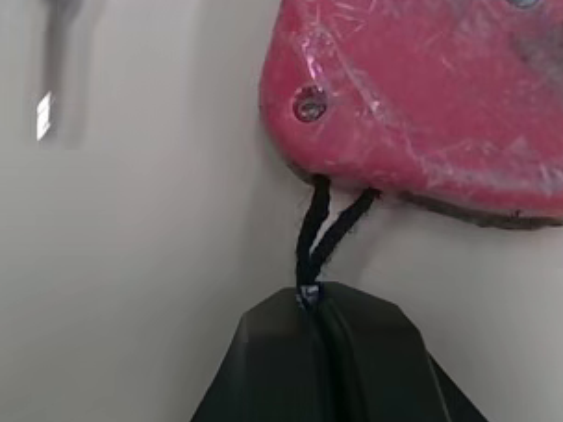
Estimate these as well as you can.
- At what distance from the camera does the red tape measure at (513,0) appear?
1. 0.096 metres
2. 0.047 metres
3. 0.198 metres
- 1.
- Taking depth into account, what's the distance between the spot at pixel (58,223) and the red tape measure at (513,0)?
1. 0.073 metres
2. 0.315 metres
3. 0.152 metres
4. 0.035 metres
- 1.
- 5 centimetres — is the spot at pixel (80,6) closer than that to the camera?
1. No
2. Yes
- 1.
